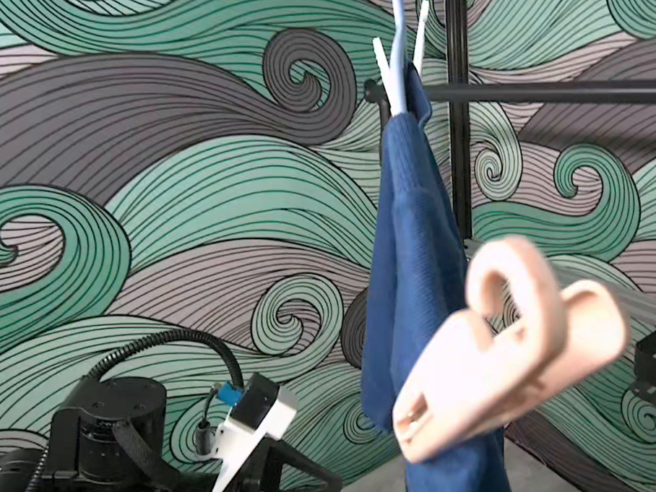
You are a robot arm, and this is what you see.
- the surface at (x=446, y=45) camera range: 0.882 metres
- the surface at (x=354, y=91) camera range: 0.850 metres
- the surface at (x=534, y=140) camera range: 0.787 metres
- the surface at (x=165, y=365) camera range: 0.825 metres
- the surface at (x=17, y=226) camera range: 0.705 metres
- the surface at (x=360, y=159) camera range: 0.881 metres
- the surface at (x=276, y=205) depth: 0.835 metres
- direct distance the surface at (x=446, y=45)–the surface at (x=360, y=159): 0.260 metres
